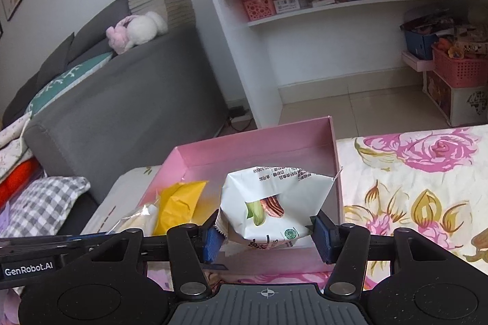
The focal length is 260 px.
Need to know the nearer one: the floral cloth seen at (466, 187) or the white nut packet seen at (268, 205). The white nut packet
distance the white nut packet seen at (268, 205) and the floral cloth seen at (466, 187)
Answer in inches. About 9.3 inches
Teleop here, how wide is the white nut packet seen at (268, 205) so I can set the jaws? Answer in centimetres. About 4.6 centimetres
